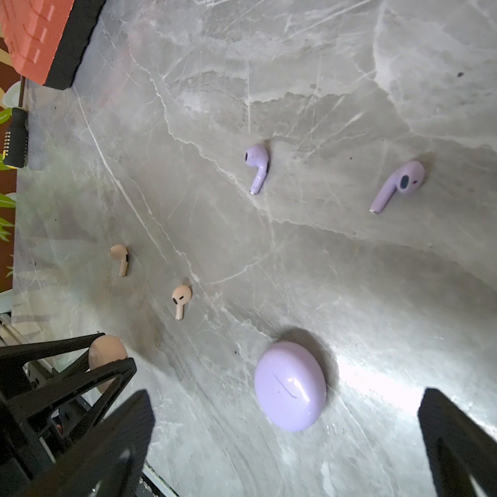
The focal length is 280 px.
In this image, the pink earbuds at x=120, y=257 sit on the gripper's left.
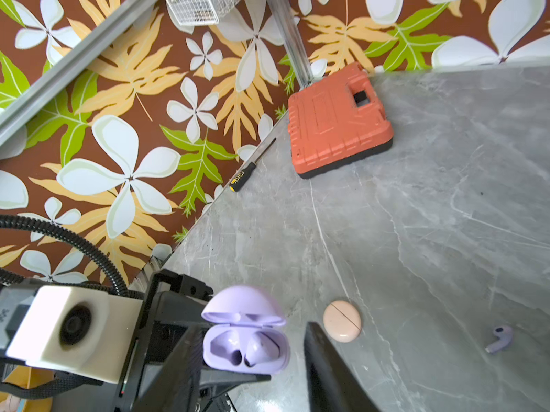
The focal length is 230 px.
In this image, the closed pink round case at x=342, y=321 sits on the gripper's right.
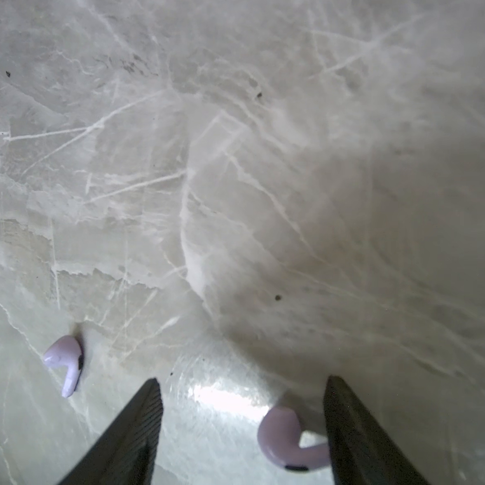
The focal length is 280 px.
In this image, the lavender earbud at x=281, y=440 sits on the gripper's right.
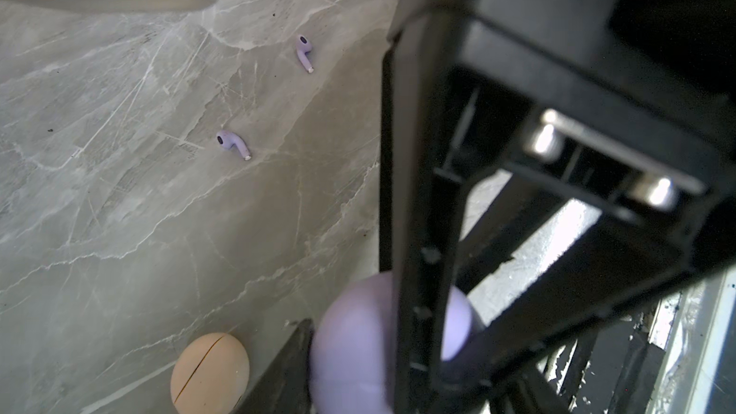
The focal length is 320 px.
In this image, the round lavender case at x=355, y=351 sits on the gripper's left.
